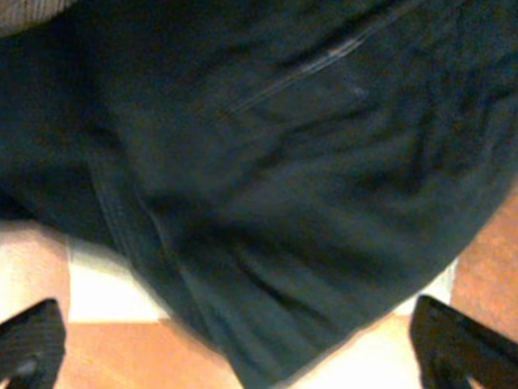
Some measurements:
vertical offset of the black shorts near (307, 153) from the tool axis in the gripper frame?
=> down by 0.026 m
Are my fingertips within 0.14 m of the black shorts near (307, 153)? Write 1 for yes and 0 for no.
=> 0
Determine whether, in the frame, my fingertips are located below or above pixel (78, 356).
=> above
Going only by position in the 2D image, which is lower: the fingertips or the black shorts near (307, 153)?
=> the fingertips
